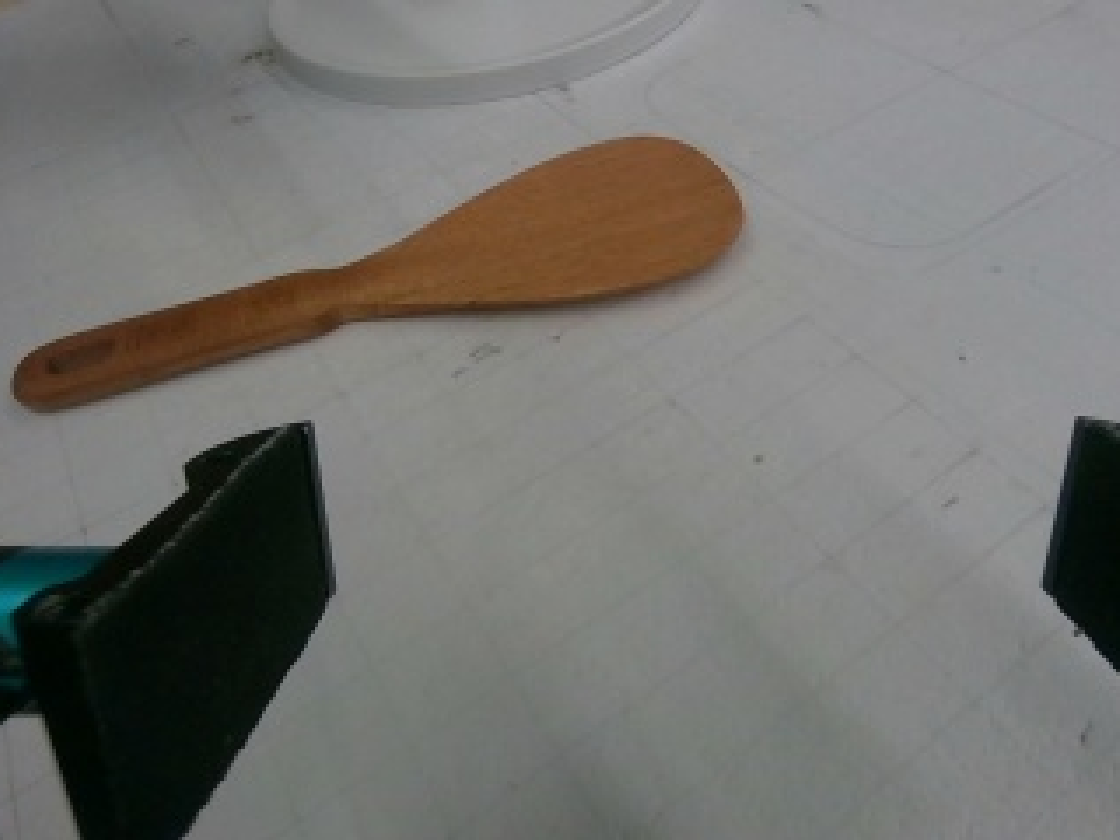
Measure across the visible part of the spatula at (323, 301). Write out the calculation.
True span ≈ 22.1 cm
Edges: (17, 389), (734, 184)
Apparent span = √((734 - 17)² + (389 - 184)²) = 746 px
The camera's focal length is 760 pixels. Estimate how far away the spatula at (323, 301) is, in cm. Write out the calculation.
Distance from the camera = focal length · true span / apparent span = 760 · 22.1 / 746 = 22.5 cm
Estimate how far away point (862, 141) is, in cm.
26.5
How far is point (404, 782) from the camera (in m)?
0.147
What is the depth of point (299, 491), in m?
0.086
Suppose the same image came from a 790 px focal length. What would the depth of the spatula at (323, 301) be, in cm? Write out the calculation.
Distance from the camera = focal length · true span / apparent span = 790 · 22.1 / 746 = 23.4 cm
